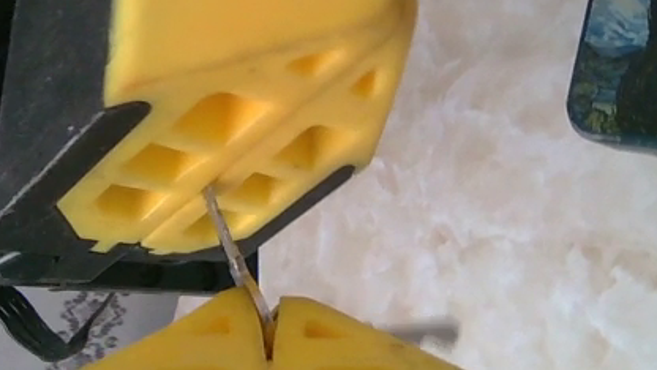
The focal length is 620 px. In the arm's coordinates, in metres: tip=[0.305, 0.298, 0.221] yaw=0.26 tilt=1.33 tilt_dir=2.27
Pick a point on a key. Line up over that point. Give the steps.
Key: pixel (237, 255)
Going straight down, the gripper lands: right of the image
Offset right in the image: about 0.001 m
Offset up in the image: about 0.010 m
Image right, in the arm's axes = (cos(yaw), sin(yaw)) = (cos(0.26), sin(0.26)) = (0.966, 0.257)
Image up, in the arm's axes = (-sin(yaw), cos(yaw)) = (-0.257, 0.966)
Move = offset right * image right + offset up * image up = 0.001 * (0.966, 0.257) + 0.010 * (-0.257, 0.966) = (-0.002, 0.010) m
New position = tip + move = (0.305, 0.298) + (-0.002, 0.010) = (0.303, 0.308) m
Length of the move = sqrt((-0.002)^2 + 0.010^2) = 0.010 m
Lined up to begin with (within 0.02 m)? 0.010 < 0.02, so yes
